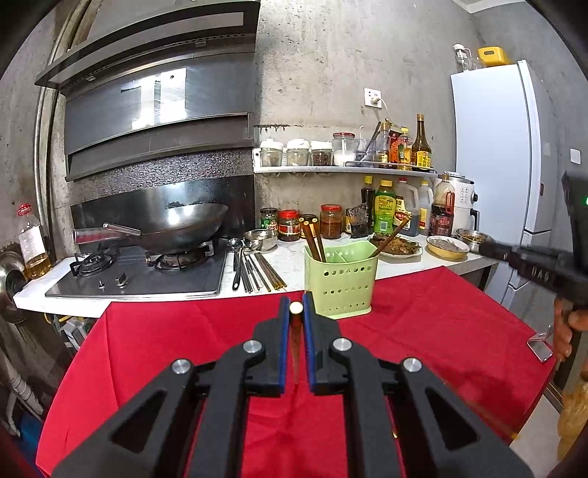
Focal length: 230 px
(1) is the camera less than 200 mm away from the green perforated utensil holder
Write 1 for yes and 0 for no.
Solution: 0
(2) Locate a red tablecloth and estimate the distance from the camera (millimetres).
Solution: (165, 342), 354 mm
(3) I'd like the distance from the camera to the white counter located at (294, 268).
Solution: 664 mm
(4) Tell me how much more distant point (460, 132) is than point (416, 322).
Solution: 465 mm
(5) What's the distance to point (203, 64) from the camera position?
Solution: 583 mm
